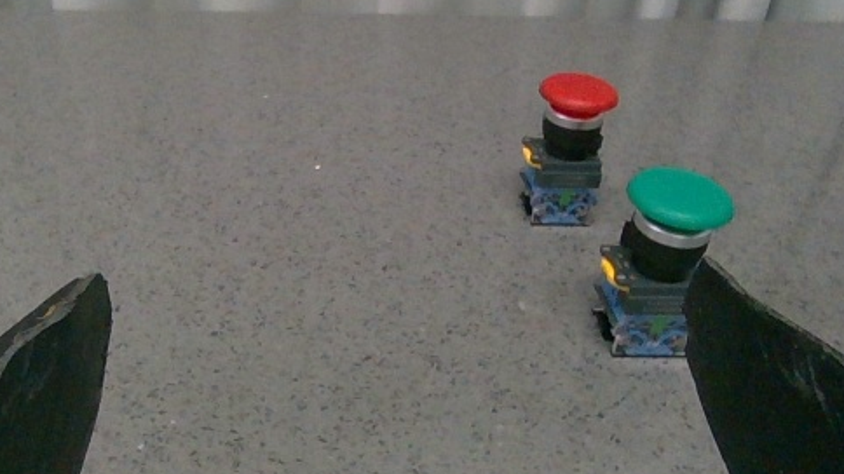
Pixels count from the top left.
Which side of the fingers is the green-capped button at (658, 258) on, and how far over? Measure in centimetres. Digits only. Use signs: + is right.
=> 12.3
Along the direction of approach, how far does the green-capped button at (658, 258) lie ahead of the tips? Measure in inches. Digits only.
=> 5.3
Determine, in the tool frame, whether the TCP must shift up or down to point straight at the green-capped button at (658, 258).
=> down
